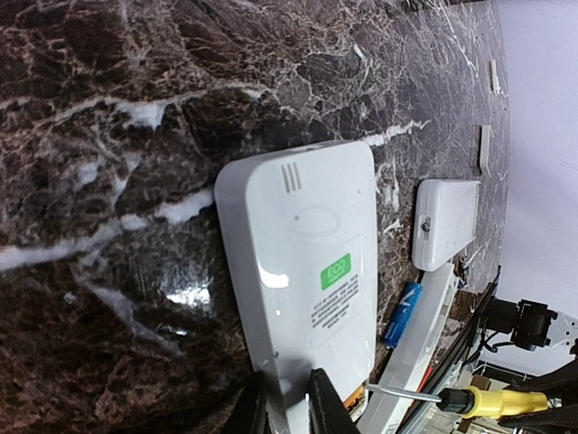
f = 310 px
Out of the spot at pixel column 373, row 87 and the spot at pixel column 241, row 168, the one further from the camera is the spot at pixel column 373, row 87.
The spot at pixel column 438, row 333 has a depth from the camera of nineteen centimetres.
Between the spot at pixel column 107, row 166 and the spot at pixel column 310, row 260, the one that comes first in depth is the spot at pixel column 107, row 166.
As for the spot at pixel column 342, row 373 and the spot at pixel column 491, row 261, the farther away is the spot at pixel column 491, row 261.
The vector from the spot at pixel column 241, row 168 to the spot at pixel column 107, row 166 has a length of three centimetres.
